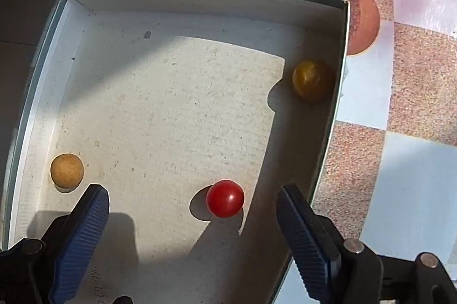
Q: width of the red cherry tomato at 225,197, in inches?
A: 0.8 inches
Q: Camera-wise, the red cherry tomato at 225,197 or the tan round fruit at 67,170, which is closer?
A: the red cherry tomato
